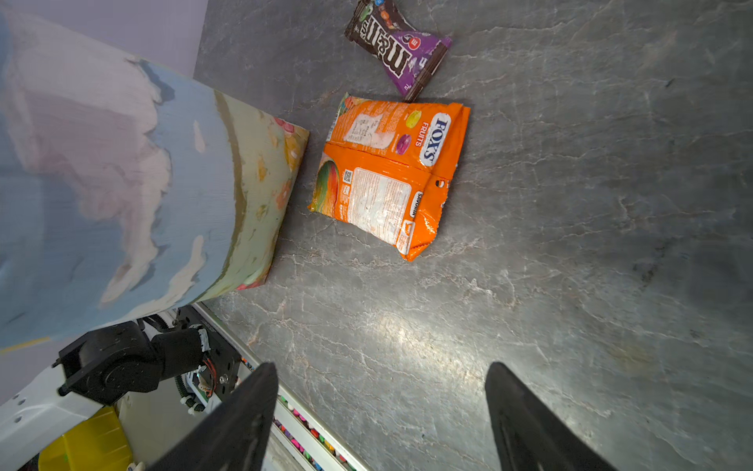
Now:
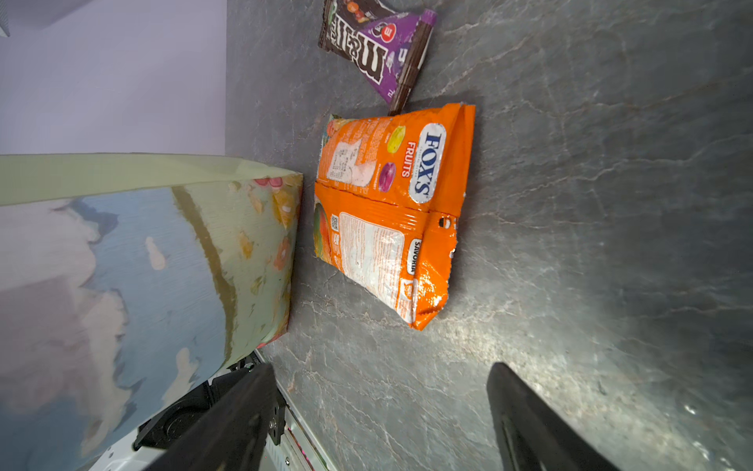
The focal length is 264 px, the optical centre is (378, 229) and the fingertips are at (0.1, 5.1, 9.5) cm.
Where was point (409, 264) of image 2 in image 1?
[411, 209]
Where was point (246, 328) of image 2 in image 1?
[244, 251]
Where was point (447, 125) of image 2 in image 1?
[452, 116]
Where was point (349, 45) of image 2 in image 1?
[379, 42]
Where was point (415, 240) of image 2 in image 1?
[419, 192]
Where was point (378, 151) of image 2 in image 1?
[398, 125]
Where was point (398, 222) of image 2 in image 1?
[408, 177]
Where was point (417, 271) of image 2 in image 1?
[416, 215]
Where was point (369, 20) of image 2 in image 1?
[396, 29]
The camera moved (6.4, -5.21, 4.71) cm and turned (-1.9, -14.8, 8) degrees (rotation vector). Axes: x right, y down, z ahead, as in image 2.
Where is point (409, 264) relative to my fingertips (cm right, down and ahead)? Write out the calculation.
In image 1: (411, 209)
Lens distortion: small
Corrected for the turn = (411, 209) rotated by (1.9, 14.8, -8) degrees = (480, 189)
Disparity in y = 189 - 264 = -75 px
Pixels from centre = 189 - 229 = -40 px
Depth = (focal length × move down - pixels from centre × move ahead) / disparity = (264 × (-5.21) - (-40) × 4.71) / (-75) = (-1375.44 - (-188.4)) / (-75) = -1187.04 / (-75) = 15.8 cm
Right of the camera = (x - centre x) × depth / focal length = (409 - 378) × 15.8 / 264 = 1.9 cm
Down from the camera = (y - centre y) × depth / focal length = (264 - 229) × 15.8 / 264 = 2.1 cm
From the fingertips = (right, down, depth) - fingertips = (1.9, 2.1, 15.8) - (0.1, 5.1, 9.5) = (1.8, -3.0, 6.3) cm
Between the fingers? no
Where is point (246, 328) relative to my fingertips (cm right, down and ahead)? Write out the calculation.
In image 1: (244, 251)
Lens distortion: small
Corrected for the turn = (244, 251) rotated by (1.9, 14.8, -8) degrees = (325, 253)
Disparity in x = 325 - 246 = 79 px
Pixels from centre = 325 - 378 = -53 px
Depth = (focal length × move right - pixels from centre × move ahead) / disparity = (264 × 6.4 - (-53) × 4.71) / 79 = (1689.6 - (-249.63)) / 79 = 1939.23 / 79 = 24.5 cm
Right of the camera ≈ -12.2 cm
Down from the camera ≈ 8.6 cm
From the fingertips = (right, down, depth) - fingertips = (-12.2, 8.6, 24.5) - (0.1, 5.1, 9.5) = (-12.3, 3.5, 15.0) cm
Between the fingers? no
